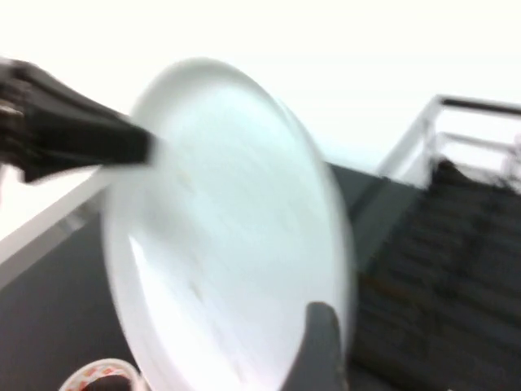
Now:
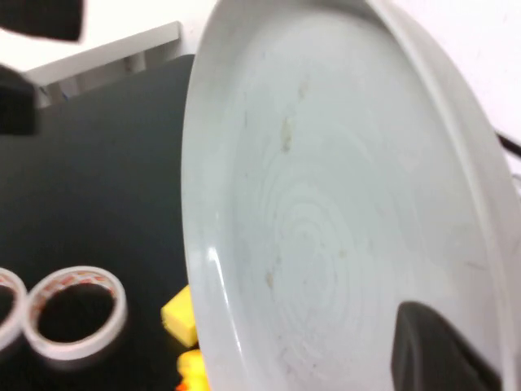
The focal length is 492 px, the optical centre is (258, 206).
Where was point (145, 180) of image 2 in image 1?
hidden
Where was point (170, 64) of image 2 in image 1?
hidden
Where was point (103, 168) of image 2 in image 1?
hidden
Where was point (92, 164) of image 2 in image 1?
hidden
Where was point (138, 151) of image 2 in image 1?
hidden
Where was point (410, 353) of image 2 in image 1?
on the gripper
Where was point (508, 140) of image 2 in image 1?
[509, 106]
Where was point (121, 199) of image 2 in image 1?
hidden
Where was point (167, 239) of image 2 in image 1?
hidden
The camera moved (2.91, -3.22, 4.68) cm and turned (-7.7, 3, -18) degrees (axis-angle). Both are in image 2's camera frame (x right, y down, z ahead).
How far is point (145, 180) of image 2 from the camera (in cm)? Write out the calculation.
Match in image 1: hidden, so can't triangulate
Depth by eye ~ 59.1 cm
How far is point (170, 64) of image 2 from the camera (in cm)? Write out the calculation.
Match in image 1: hidden, so can't triangulate
Depth by eye ~ 74.4 cm
